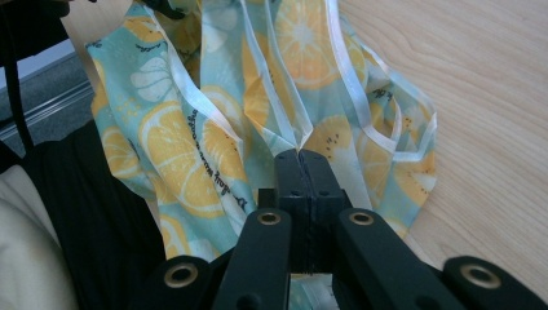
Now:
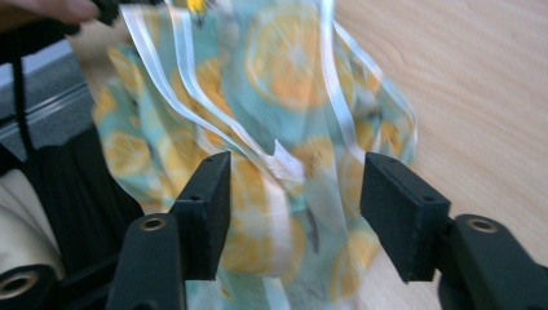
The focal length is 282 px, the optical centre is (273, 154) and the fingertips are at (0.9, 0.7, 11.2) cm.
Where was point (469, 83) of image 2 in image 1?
[479, 66]
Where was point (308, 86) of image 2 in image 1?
[318, 64]
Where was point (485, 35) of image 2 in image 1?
[493, 18]
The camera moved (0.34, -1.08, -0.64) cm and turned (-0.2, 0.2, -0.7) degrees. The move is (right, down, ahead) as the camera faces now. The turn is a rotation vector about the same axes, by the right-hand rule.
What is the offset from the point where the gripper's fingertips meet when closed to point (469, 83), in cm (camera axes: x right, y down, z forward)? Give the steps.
Match in image 1: (479, 66)
Lens distortion: small
Without the rotation = (479, 66) rotated by (0.2, -0.2, 0.7) degrees = (479, 68)
Parallax in y = 68 - 83 = -15 px
Pixels from centre = 68 - 154 = -86 px
Depth = (focal length * move down - pixels from centre * move ahead) / parallax = (282 * (-1.08) - (-86) * (-0.64)) / (-15) = (-304.56 - 55.04) / (-15) = -359.6 / (-15) = 24.0 cm
Right of the camera ~ 16.9 cm
Down from the camera ~ -6.1 cm
Offset = (right, down, depth) - fingertips = (16.9, -6.1, 24.0) - (0.9, 0.7, 11.2) = (16.0, -6.8, 12.8) cm
Between the fingers? no
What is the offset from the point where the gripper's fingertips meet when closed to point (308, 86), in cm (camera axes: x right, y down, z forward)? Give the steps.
Match in image 1: (318, 64)
Lens distortion: small
Without the rotation = (318, 64) rotated by (0.2, -0.2, 0.7) degrees = (318, 64)
Parallax in y = 64 - 86 = -22 px
Pixels from centre = 64 - 154 = -90 px
Depth = (focal length * move down - pixels from centre * move ahead) / parallax = (282 * (-1.08) - (-90) * (-0.64)) / (-22) = (-304.56 - 57.6) / (-22) = -362.16 / (-22) = 16.5 cm
Right of the camera = (x - centre x) * depth / focal length = (308 - 273) * 16.5 / 282 = 2.0 cm
Down from the camera = (y - centre y) * depth / focal length = (86 - 154) * 16.5 / 282 = -4.0 cm
Offset = (right, down, depth) - fingertips = (2.0, -4.0, 16.5) - (0.9, 0.7, 11.2) = (1.1, -4.7, 5.3) cm
Between the fingers? no
